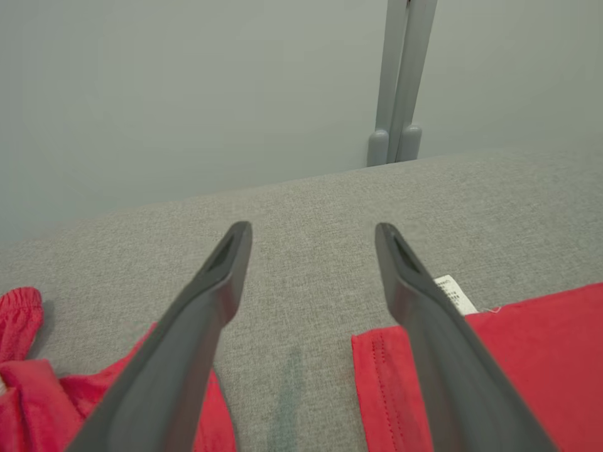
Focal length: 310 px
How far into the scene is the point at x=500, y=27, counting from the camera? 18.9 inches.
Who's closer to the camera, the plain pale wall located at x=90, y=93 or the grey upright post located at x=402, y=81? The plain pale wall.
How far into the scene is the point at x=436, y=176, counting from the camera? 11.7 inches.
What is the distance between the camera and the point at x=320, y=36? 17.7 inches.
